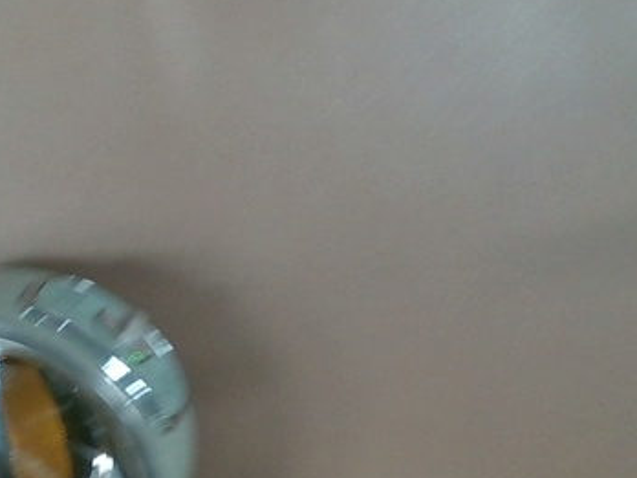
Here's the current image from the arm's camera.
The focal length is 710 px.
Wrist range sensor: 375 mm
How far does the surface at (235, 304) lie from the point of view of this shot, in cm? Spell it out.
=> fifty centimetres
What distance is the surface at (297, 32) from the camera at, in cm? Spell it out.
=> forty-eight centimetres
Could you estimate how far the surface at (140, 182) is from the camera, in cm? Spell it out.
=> forty-eight centimetres
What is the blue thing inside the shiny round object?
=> It's orange, not blue.
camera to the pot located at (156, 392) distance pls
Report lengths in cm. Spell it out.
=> forty centimetres
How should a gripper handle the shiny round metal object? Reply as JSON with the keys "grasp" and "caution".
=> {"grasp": "close gently on the rim once more of the object is in view", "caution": "the polished surface may be slippery, and there is something inside, so keep it level"}
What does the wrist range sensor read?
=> 375 mm
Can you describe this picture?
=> A shiny, round metal container with something orange in it is partly visible at the lower left of a plain brownish-grey surface, and the image is a little blurry.
